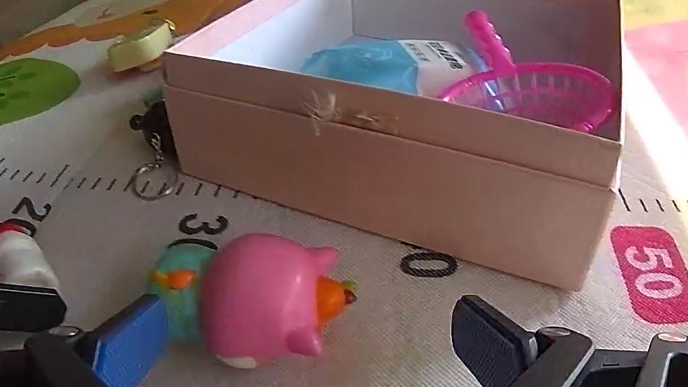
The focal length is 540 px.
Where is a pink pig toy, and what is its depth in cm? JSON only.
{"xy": [270, 300], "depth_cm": 16.2}
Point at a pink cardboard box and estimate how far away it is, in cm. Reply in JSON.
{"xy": [509, 193], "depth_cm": 18.1}
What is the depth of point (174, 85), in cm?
24.1
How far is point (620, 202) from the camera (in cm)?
22.9
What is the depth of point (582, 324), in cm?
17.7
